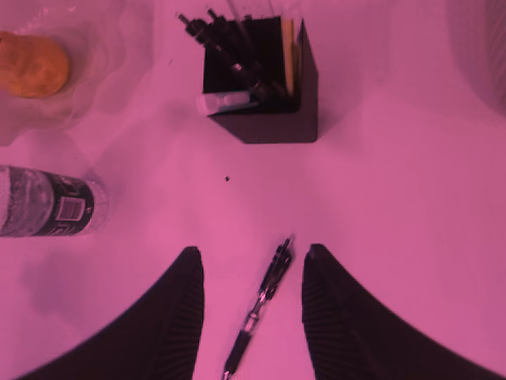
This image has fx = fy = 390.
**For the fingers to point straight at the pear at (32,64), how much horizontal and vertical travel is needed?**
Left 21.5 centimeters, up 1.1 centimeters.

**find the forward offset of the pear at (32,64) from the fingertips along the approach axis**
Around 31.4 centimeters.

